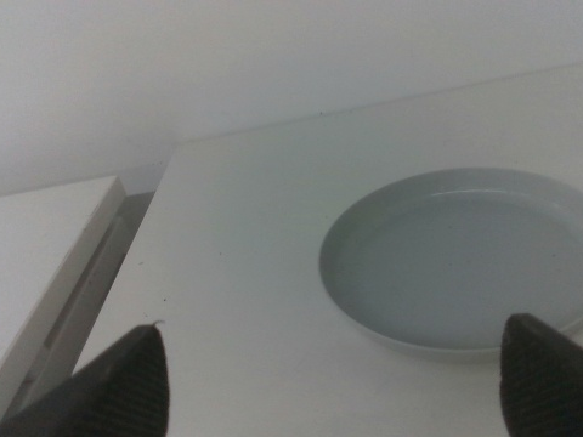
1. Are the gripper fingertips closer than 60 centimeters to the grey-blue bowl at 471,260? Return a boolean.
True
